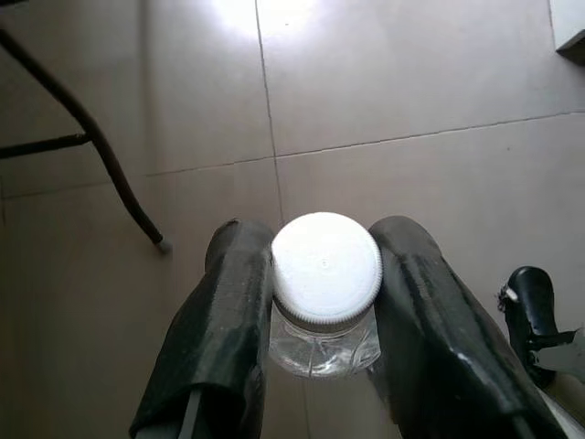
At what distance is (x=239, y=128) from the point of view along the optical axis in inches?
27.99

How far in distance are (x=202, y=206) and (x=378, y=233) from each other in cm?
66.0

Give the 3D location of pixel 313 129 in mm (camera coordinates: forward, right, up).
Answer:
(693, 35, 166)

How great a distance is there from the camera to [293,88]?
0.698 m

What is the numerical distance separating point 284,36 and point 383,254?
711mm

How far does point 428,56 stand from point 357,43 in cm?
12.9

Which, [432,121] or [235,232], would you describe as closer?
[235,232]

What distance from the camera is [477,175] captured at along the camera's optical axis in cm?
65.4

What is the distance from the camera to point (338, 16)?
27.04 inches

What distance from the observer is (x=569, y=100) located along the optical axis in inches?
25.03

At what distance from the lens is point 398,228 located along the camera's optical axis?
0.089 meters

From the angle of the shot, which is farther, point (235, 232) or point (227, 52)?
point (227, 52)

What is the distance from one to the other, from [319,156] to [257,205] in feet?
0.487

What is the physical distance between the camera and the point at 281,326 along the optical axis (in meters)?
0.097

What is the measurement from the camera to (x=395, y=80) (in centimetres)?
67.3

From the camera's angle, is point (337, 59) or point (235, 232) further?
point (337, 59)

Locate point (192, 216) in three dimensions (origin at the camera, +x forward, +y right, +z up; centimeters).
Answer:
(72.3, -20.1, 0.4)
